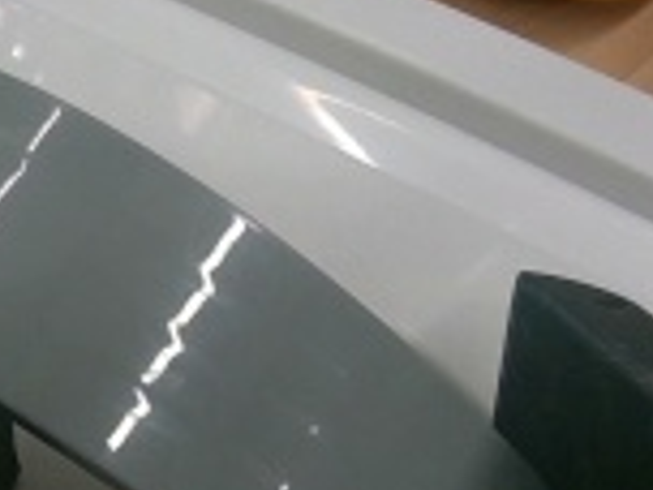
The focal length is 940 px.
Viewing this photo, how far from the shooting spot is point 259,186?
165 mm

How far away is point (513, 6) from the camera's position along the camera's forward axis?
0.374m

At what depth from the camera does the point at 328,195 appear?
166 mm

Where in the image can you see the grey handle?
(122, 358)

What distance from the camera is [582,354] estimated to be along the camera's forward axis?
93 millimetres

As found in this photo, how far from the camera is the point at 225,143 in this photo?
169mm

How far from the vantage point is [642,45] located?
0.371m

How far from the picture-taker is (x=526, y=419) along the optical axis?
0.334 feet
